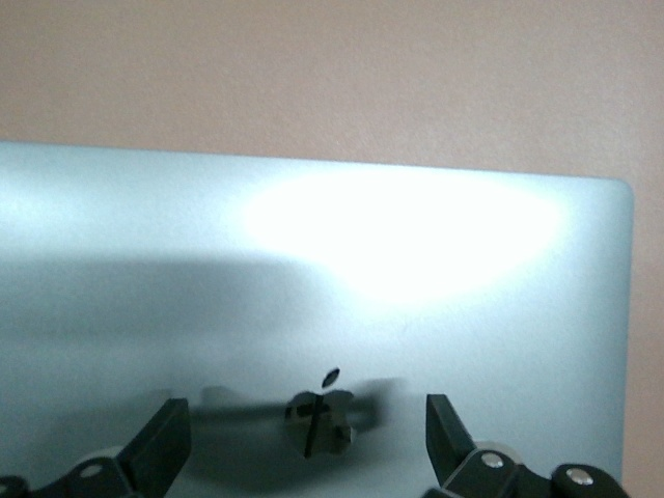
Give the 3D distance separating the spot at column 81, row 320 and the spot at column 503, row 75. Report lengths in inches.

roughly 8 in

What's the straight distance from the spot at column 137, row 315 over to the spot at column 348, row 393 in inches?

Just about 4 in.

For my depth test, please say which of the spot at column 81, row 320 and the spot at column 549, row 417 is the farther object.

The farther one is the spot at column 549, row 417.

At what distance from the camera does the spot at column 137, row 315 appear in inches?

Looks like 6 in.

